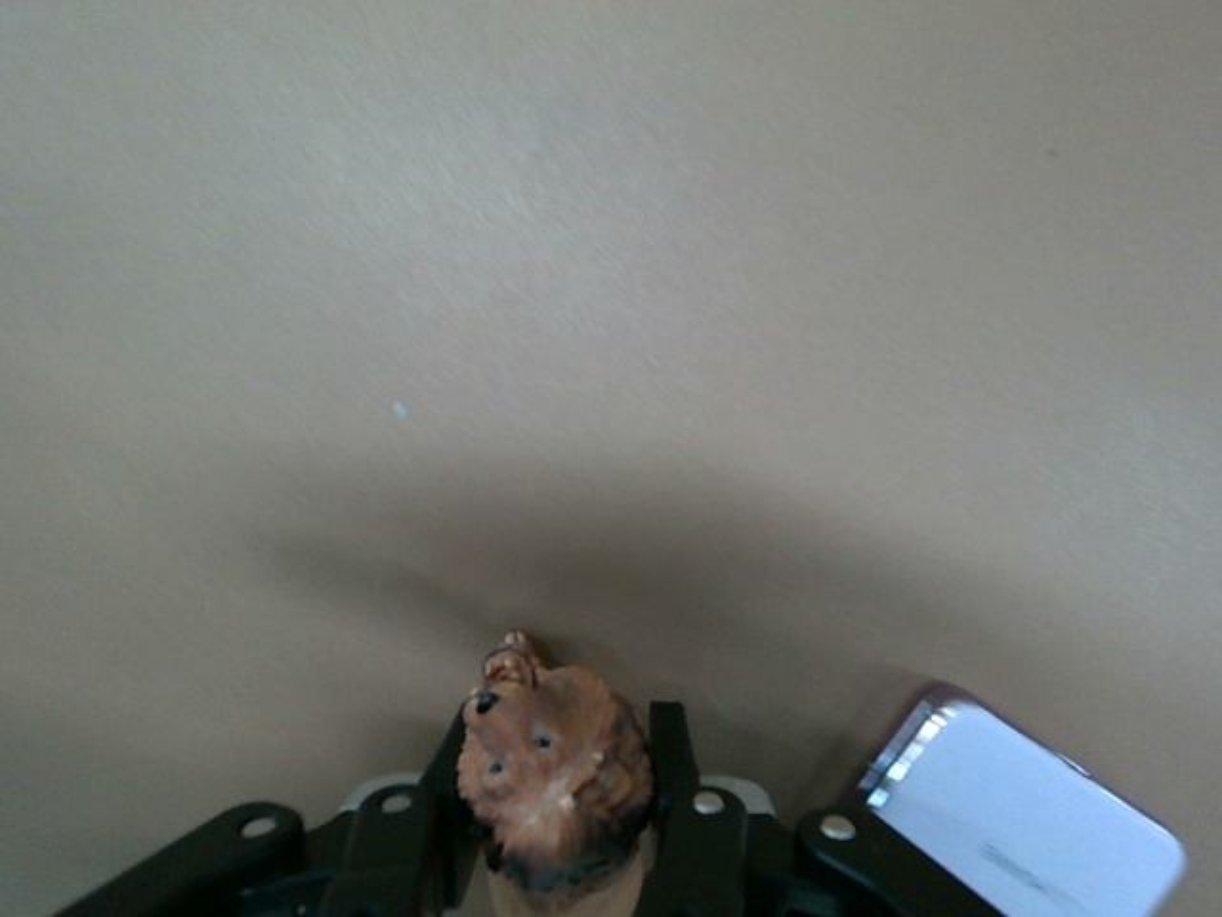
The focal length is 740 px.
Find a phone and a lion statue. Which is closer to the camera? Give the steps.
Phone: at (1032, 824), depth ≈ 18.3 cm
Lion statue: at (558, 772), depth ≈ 12.2 cm
Depths: 12.2 < 18.3
Answer: lion statue
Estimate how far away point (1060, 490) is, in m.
0.183
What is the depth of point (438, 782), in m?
0.127
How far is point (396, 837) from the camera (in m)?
0.106
